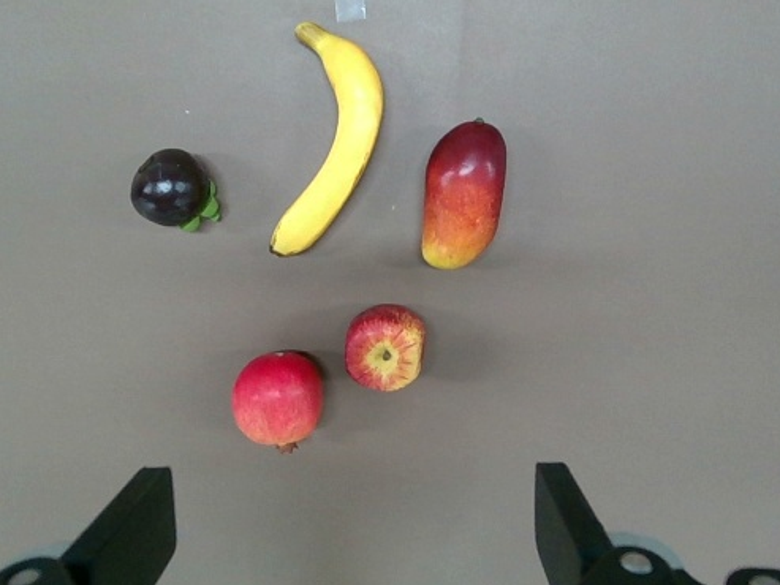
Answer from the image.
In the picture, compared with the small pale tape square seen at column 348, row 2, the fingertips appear lower.
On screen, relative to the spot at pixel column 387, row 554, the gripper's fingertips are higher.
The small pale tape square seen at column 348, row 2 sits 0.422 meters from the gripper's fingertips.
